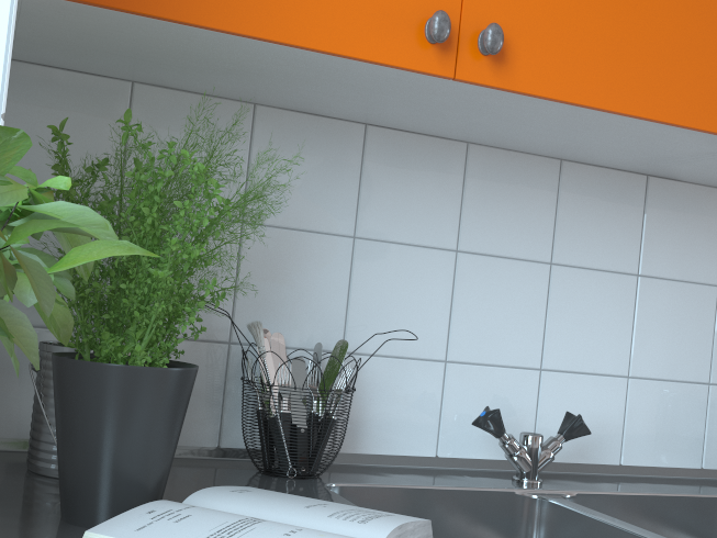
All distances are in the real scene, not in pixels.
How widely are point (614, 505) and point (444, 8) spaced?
83cm

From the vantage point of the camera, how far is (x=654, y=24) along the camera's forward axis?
53.1 inches

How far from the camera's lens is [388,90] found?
4.38 feet

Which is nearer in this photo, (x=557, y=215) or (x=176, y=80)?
(x=176, y=80)

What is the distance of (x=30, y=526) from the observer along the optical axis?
0.96 metres

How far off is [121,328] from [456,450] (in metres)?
0.76

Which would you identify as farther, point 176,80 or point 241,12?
point 176,80

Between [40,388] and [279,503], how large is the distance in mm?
404

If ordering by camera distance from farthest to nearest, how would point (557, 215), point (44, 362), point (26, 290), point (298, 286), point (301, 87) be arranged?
point (557, 215) > point (298, 286) > point (301, 87) > point (44, 362) > point (26, 290)

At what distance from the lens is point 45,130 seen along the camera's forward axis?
1.39m

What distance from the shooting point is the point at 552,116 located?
1.39 m

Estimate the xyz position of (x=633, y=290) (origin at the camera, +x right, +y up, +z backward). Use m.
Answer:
(0.50, -0.04, -1.77)

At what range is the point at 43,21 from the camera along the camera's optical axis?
1163 millimetres

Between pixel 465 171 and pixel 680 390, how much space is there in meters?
0.60

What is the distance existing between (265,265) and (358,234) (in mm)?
164

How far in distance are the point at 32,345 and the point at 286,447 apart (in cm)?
116

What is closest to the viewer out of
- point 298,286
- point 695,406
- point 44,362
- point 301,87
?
point 44,362

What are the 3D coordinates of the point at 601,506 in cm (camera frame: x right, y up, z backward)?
(39, -38, -154)

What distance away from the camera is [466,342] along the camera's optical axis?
1642 millimetres

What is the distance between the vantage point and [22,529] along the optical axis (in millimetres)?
939

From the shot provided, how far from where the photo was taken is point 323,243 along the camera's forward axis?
5.08 feet

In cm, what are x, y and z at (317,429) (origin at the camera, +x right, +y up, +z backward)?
(-6, -24, -143)
